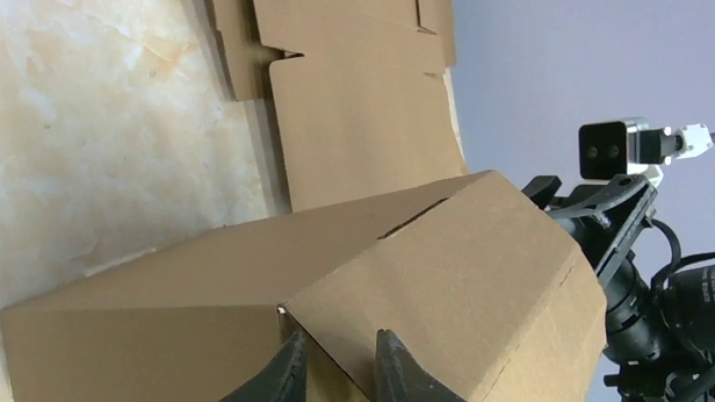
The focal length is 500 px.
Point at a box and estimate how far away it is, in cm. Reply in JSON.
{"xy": [439, 261], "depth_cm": 21.3}
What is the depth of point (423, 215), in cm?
22.7
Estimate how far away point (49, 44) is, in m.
0.347
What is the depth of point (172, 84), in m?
0.421
